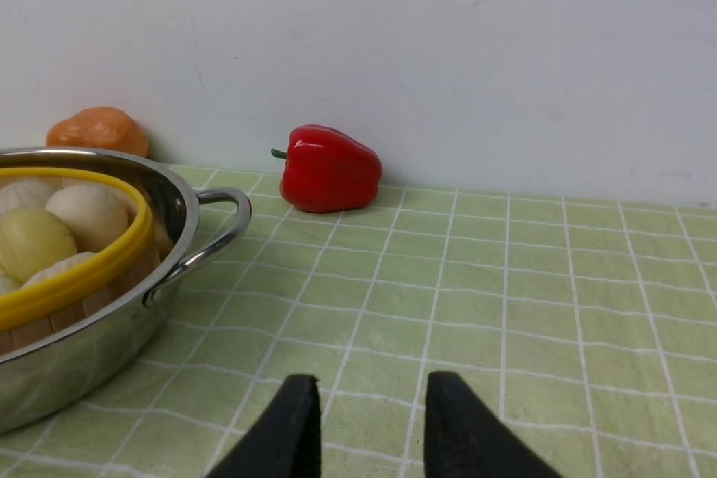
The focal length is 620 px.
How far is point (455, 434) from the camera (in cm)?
9.2
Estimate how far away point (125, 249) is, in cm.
35.6
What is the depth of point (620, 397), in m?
0.363
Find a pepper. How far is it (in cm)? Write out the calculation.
Location: (332, 173)
Edges: (283, 173), (379, 160)
Size in the image = √((379 − 283)² + (173 − 160)²) = 97 px
Actual size ≈ 8.7 cm
Distance = focal length × actual size / size in the image = 620 × 8.7 / 97 = 55.6 cm
